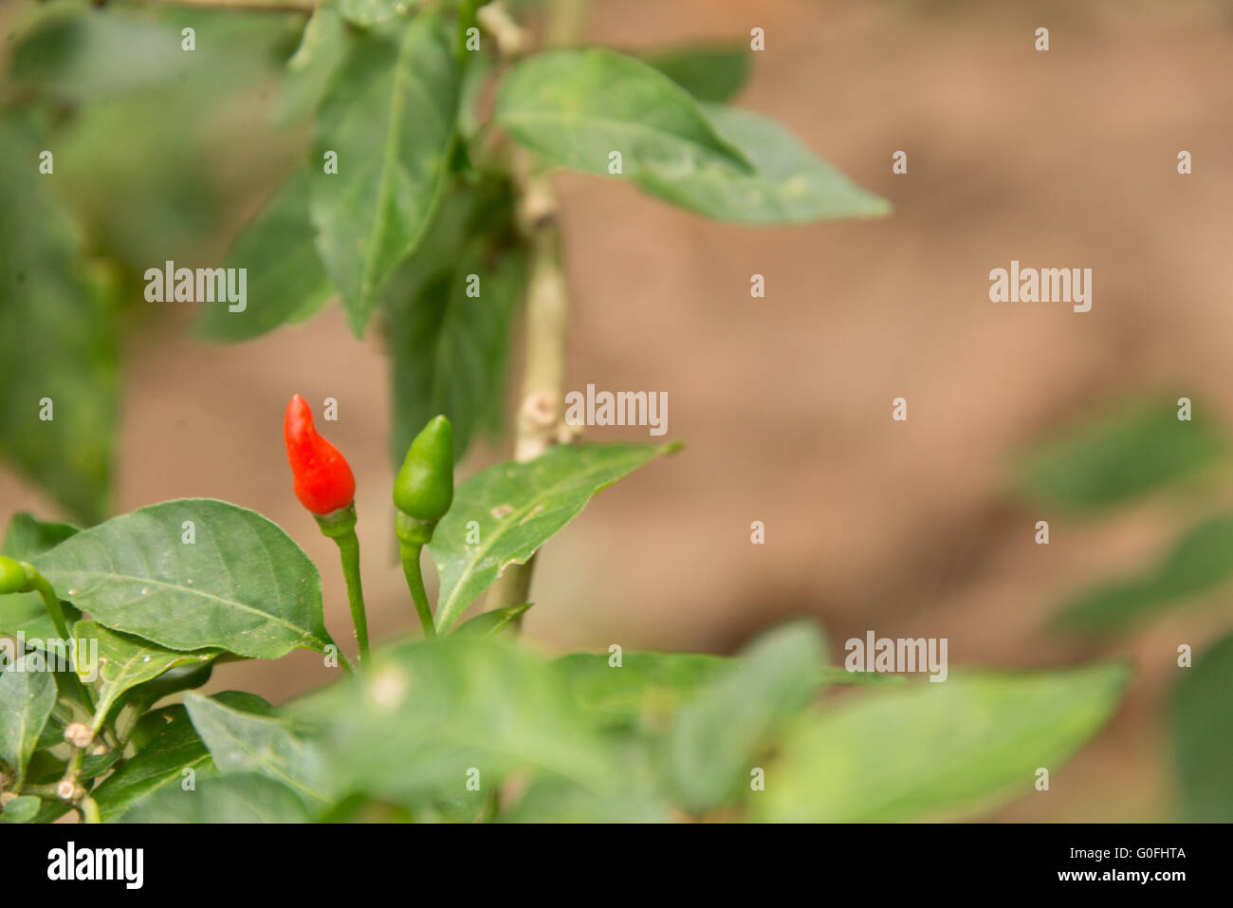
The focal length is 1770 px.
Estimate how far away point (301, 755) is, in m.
0.256
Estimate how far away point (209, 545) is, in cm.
28.1
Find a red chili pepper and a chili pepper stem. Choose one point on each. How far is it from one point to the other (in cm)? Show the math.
Red chili pepper: at (316, 463), depth ≈ 28.4 cm
Chili pepper stem: at (350, 569), depth ≈ 27.6 cm
Difference in the image plane ≈ 1.8 cm
Depth difference = 28.4 - 27.6 = 0.8 cm
Total distance = √(difference in the image plane² + depth difference²) = √(1.8² + 0.8²) = 2.0 cm
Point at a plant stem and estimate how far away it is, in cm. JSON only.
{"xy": [537, 357], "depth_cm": 37.4}
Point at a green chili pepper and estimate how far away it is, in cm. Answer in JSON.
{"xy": [427, 473], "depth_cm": 27.4}
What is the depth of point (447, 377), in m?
0.388
